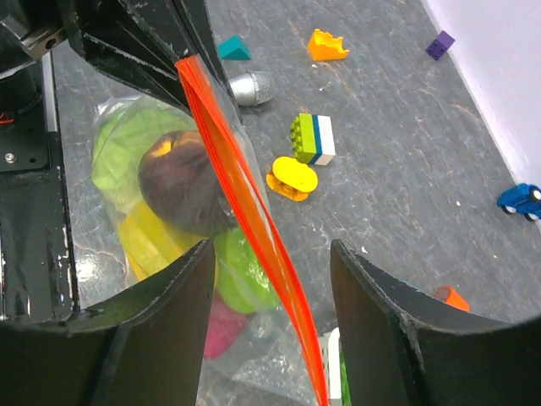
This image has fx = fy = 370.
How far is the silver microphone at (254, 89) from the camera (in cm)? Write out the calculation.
Actual size ~ 4.4 cm
Opposite edges: (248, 72), (259, 104)
Size in pixels = sqrt((259 - 248)**2 + (104 - 72)**2) = 34 px
Distance = focal length * actual size / size in pixels = 370 * 4.4 / 34 = 47.9 cm
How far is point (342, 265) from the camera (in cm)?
11.6
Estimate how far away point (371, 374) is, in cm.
8.4
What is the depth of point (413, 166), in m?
0.59
